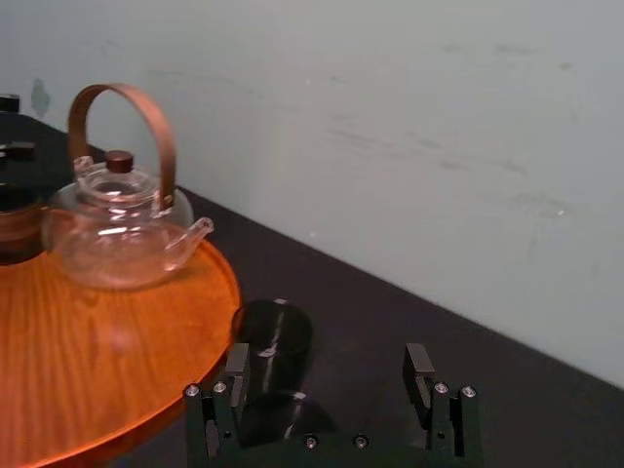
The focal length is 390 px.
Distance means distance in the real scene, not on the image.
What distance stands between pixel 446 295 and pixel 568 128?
8.81 inches

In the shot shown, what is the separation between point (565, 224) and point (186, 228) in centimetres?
38.5

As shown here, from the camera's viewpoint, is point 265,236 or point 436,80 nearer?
point 436,80

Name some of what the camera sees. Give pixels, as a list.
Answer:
- dark glass (277, 337)

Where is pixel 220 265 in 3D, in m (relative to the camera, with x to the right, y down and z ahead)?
(-0.107, 0.030, 0.440)

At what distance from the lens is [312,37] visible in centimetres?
45.2

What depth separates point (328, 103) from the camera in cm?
46.9

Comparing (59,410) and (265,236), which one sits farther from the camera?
(265,236)

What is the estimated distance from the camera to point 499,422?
33.0cm

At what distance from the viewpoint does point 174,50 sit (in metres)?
0.561

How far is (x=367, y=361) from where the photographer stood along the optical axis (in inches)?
14.37

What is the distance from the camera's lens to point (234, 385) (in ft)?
0.509

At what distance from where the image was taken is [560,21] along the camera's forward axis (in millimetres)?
337

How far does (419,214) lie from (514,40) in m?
0.196

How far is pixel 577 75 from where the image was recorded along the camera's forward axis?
1.123 feet

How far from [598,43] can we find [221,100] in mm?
437

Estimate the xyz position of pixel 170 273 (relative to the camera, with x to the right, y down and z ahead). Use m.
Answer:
(-0.146, 0.034, 0.387)

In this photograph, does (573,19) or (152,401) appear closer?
(152,401)
